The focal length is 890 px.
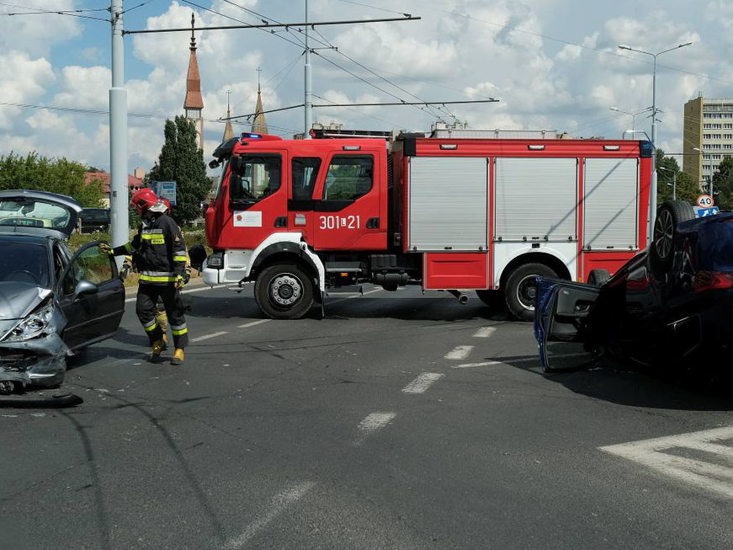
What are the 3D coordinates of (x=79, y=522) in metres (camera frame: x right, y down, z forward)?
(-1.46, 1.26, 4.58)

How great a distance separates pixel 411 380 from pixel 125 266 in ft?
19.0

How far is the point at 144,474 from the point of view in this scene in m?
5.44

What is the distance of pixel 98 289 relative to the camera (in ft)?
30.9

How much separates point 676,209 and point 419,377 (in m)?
2.99

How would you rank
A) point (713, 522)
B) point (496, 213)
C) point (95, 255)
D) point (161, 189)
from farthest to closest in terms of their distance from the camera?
point (161, 189) → point (496, 213) → point (95, 255) → point (713, 522)

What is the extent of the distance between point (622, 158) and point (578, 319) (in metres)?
5.08

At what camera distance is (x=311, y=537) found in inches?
172

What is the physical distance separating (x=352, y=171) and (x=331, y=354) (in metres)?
4.15

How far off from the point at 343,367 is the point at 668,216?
3.71 meters

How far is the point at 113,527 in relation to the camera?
4510 millimetres

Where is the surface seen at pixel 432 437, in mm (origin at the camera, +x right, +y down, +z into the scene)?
(481, 1189, 6520)

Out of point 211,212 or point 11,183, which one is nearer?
point 211,212

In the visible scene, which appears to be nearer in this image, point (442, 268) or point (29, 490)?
point (29, 490)

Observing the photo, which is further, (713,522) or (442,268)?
(442,268)

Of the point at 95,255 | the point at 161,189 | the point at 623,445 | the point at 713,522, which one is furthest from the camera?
the point at 161,189

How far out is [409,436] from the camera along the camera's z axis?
653cm

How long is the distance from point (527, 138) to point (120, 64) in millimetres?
9781

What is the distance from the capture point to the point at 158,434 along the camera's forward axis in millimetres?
6486

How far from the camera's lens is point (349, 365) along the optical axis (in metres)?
9.76

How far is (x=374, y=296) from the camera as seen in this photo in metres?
17.9

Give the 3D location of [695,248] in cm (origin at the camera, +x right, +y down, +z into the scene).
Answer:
(261, -21, 701)

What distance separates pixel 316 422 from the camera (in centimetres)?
694
